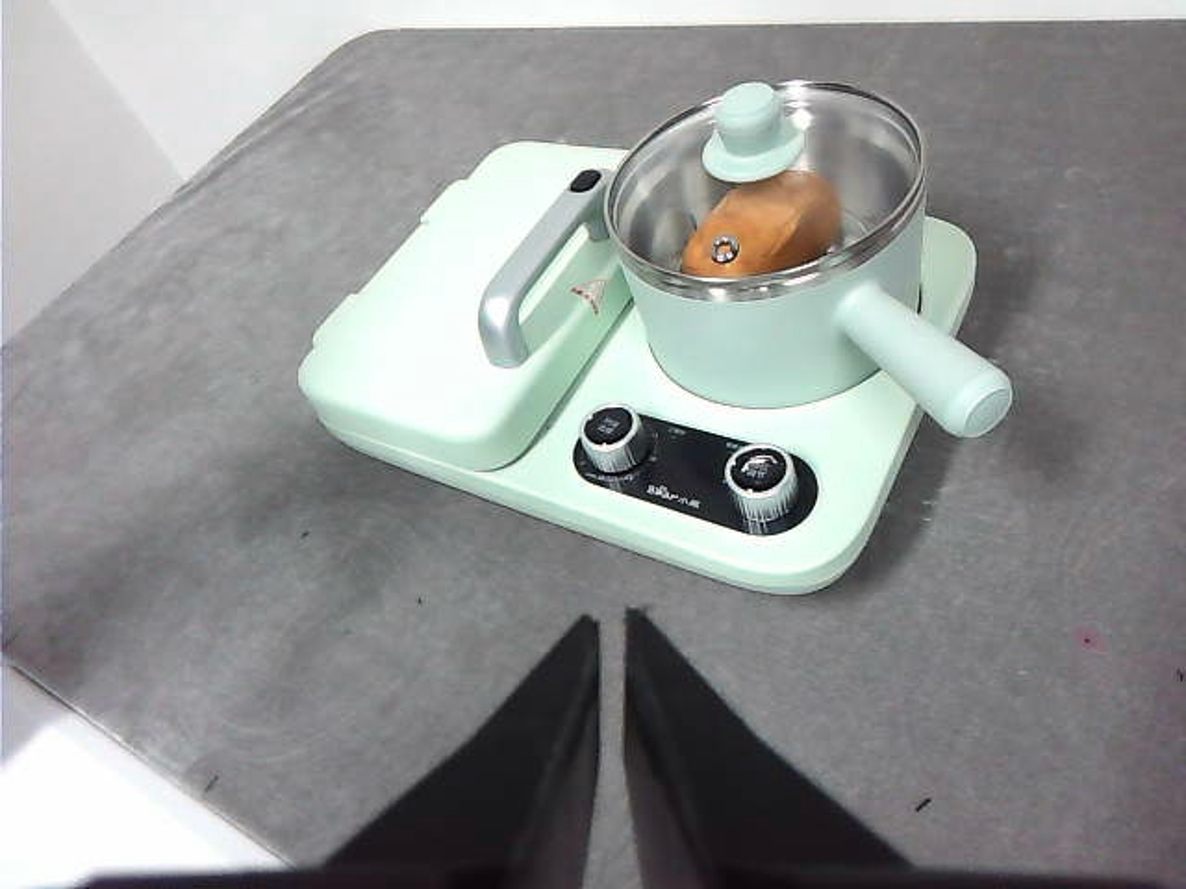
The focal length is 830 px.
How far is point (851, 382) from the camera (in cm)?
42.7
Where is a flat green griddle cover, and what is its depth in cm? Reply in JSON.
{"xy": [464, 315], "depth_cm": 50.1}
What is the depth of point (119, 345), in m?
0.75
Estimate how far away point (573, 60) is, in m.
0.85
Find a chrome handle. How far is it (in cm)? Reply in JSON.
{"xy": [529, 278], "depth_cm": 45.3}
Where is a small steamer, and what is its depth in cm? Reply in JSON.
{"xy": [777, 315], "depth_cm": 38.4}
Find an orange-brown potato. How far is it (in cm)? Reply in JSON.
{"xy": [766, 226], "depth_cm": 40.2}
